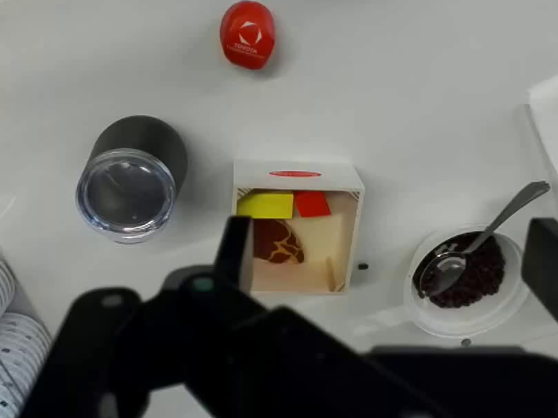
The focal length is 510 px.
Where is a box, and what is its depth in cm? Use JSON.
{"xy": [325, 233], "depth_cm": 59.0}
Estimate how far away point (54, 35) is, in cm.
47.5
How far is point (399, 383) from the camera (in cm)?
7.7
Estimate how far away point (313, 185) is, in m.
0.51
